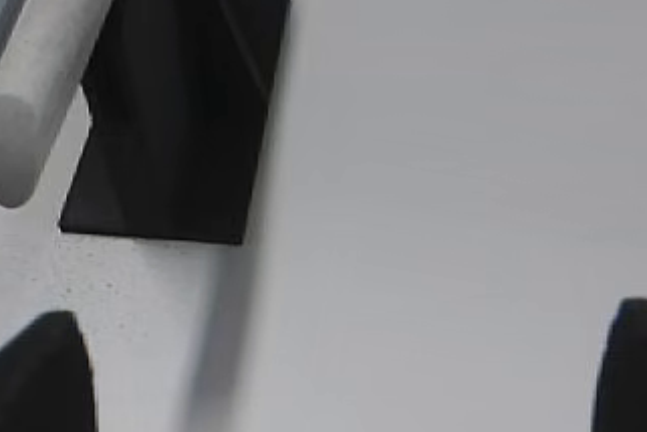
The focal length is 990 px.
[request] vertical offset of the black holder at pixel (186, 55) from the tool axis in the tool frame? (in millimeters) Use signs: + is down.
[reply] 49
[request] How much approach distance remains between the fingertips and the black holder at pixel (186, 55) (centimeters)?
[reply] 29.3
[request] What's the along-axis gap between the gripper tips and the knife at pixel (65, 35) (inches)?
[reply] 7.1
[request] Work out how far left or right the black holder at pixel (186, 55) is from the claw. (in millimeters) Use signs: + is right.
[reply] -62
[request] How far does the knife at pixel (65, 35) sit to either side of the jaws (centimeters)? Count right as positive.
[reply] -7.9
